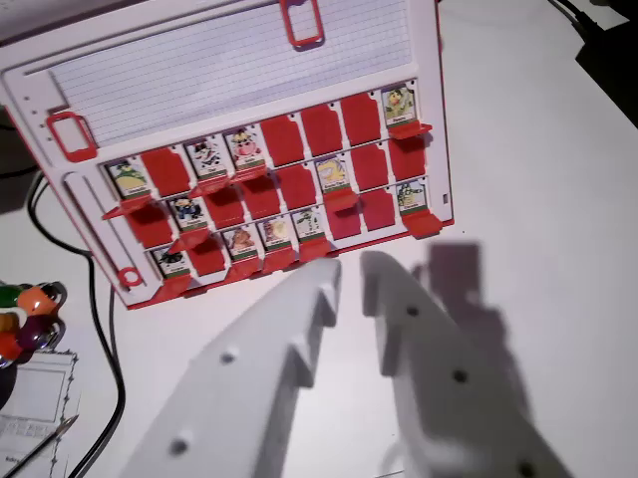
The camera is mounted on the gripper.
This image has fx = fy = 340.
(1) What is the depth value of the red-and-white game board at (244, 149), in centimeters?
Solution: approx. 26.9 centimeters
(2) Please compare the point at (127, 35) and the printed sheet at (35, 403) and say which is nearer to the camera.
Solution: the point at (127, 35)
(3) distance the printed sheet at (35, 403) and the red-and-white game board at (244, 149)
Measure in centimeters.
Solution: approx. 29.4 centimeters
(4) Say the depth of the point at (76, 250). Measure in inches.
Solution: approx. 13.7 inches
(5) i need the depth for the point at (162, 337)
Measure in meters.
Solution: approx. 0.314 meters
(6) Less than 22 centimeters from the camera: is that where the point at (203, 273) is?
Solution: no
